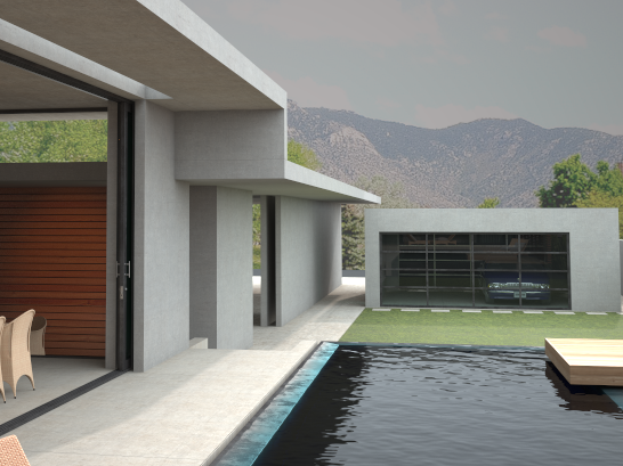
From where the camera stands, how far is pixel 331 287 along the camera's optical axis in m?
34.7

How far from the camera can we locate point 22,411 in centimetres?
939

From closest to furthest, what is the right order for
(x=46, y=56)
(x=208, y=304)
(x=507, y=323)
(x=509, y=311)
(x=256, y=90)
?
1. (x=46, y=56)
2. (x=256, y=90)
3. (x=208, y=304)
4. (x=507, y=323)
5. (x=509, y=311)

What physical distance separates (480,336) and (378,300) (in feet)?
24.3

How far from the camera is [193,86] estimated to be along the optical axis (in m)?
10.8

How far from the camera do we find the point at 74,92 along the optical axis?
11.3 metres

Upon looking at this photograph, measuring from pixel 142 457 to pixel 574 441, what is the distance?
3.56 meters

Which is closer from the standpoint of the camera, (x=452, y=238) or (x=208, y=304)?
(x=208, y=304)

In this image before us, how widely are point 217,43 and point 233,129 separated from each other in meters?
4.32

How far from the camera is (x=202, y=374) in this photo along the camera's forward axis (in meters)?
12.0

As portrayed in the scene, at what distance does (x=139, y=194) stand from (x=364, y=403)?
3790 mm

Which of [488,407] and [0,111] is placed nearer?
[488,407]

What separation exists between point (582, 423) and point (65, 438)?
4.58 meters

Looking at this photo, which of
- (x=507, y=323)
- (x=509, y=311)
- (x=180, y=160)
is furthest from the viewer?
(x=509, y=311)

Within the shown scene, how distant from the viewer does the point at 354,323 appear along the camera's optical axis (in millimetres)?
24451

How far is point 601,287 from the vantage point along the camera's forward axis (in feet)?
92.6

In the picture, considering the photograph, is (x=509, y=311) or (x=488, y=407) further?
(x=509, y=311)

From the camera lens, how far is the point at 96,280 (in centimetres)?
1676

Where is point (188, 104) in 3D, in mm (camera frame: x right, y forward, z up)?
(-1550, 12598, 1628)

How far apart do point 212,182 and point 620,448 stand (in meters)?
7.90

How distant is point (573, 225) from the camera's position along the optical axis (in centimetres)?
2827

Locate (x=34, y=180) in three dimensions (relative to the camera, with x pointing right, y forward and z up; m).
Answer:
(-3.84, 13.75, 0.72)

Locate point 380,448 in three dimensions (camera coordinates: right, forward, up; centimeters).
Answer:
(54, 833, -171)
